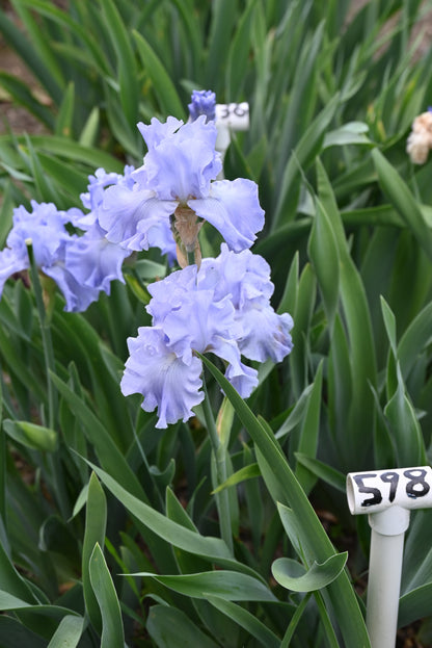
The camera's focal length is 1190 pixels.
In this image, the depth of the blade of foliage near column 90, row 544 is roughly 1.35 metres.
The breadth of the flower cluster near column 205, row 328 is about 0.19 metres.
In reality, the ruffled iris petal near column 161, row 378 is 0.08 metres wide.
